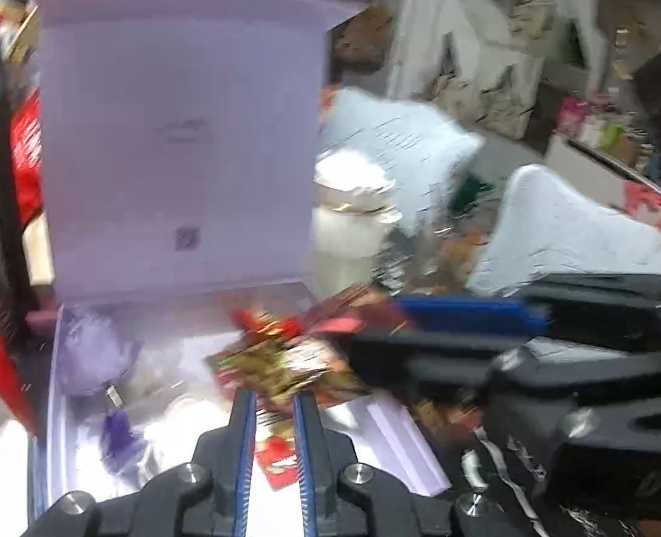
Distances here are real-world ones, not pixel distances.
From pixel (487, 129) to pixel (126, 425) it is two hundred forty-five centimetres.
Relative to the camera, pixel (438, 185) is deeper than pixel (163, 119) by thirty-seven centimetres.
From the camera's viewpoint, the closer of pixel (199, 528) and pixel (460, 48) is pixel (199, 528).
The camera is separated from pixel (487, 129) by two hundred thirteen centimetres.
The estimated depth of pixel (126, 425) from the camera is twenty centimetres.
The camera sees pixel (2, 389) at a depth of fourteen centimetres.
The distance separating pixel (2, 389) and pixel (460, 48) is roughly two hundred thirty-seven centimetres.
